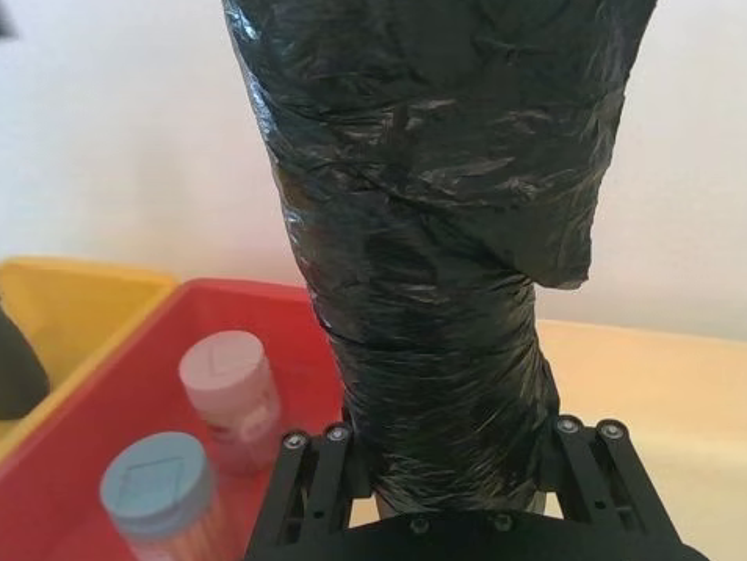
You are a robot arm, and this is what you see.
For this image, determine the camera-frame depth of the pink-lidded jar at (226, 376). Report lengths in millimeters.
358 millimeters
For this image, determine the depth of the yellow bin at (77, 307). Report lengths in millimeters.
505 millimeters
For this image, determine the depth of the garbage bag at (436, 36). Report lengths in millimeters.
81 millimeters
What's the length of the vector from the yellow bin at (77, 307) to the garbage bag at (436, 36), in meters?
0.518 meters
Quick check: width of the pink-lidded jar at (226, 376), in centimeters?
4.4 centimeters
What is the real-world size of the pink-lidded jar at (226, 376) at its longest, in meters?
0.088 meters
